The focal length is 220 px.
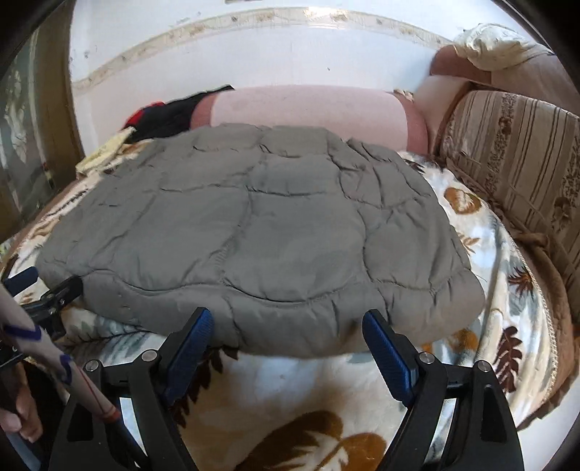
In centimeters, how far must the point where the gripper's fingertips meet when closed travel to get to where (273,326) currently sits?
1.4

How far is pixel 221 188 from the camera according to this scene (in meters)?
0.187

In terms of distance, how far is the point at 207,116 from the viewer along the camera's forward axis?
0.586 metres

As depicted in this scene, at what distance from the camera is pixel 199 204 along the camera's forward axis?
17.2cm

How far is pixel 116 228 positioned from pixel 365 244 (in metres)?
0.215

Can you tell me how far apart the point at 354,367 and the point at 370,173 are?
200 millimetres

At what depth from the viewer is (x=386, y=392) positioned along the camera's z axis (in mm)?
137

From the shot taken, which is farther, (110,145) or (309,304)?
(110,145)

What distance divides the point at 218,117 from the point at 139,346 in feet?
2.157

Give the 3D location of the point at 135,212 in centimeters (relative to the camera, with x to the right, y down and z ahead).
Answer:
(-13.9, -3.6, 17.0)

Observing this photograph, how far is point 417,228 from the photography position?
0.167 meters

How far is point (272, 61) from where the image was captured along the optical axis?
653 millimetres

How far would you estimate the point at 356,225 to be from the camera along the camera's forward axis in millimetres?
169

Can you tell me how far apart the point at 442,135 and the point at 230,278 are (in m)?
0.788

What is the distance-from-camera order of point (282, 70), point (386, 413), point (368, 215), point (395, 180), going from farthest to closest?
point (282, 70), point (395, 180), point (368, 215), point (386, 413)

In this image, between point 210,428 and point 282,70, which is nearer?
point 210,428

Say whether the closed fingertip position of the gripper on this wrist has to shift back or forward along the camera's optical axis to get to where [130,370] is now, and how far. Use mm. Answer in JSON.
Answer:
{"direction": "back", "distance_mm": 74}

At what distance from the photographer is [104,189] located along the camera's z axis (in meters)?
0.244

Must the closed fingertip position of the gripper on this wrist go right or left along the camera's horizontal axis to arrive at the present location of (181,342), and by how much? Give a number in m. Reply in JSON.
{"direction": "left", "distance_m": 0.043}

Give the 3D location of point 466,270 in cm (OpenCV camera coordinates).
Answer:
(15.1, 1.6, 14.1)

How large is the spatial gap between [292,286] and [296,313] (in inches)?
0.64

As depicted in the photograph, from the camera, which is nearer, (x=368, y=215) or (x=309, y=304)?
(x=309, y=304)

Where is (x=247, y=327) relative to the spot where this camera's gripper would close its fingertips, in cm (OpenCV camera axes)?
(-2.6, 1.2, 0.3)

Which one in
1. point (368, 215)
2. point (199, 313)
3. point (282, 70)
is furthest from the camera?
point (282, 70)

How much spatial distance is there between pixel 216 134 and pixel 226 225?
18.6 cm

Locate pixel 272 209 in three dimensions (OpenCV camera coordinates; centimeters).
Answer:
(-1.1, -3.2, 17.1)

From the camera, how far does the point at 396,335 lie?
0.083 m
